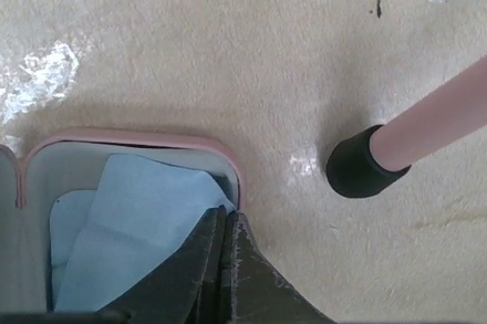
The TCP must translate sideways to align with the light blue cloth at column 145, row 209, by 26mm left.
